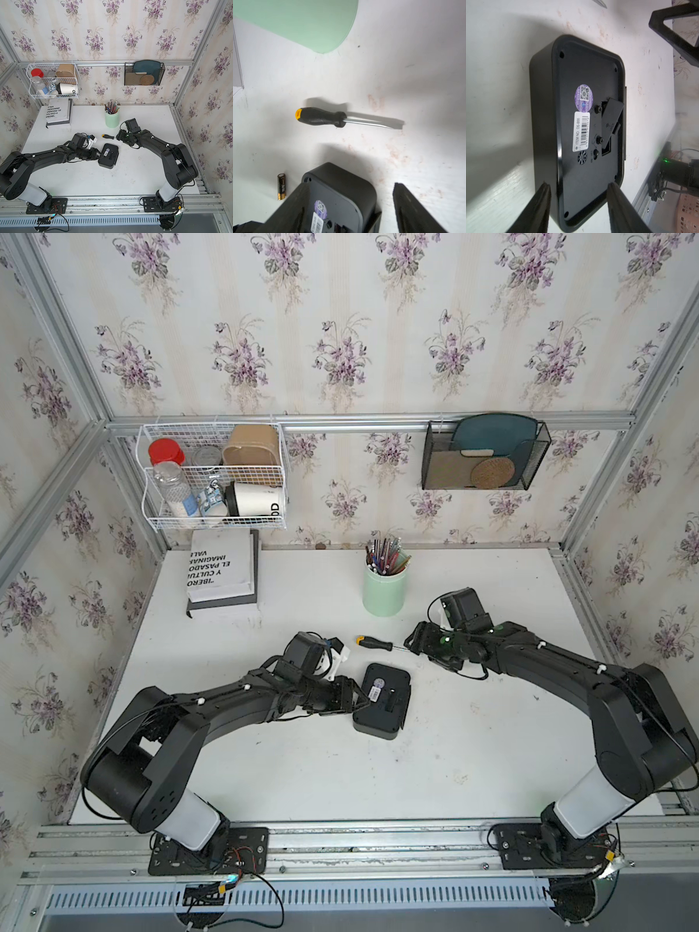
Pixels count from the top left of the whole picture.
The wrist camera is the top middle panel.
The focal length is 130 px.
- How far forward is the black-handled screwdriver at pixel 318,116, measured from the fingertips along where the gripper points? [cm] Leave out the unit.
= 10.0
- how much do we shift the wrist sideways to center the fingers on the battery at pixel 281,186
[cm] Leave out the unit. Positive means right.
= -14.1
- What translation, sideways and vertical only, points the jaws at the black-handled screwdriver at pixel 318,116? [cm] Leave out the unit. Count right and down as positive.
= (-4.4, -0.5)
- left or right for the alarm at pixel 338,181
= left
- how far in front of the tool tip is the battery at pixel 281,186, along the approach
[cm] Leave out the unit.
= 11.7
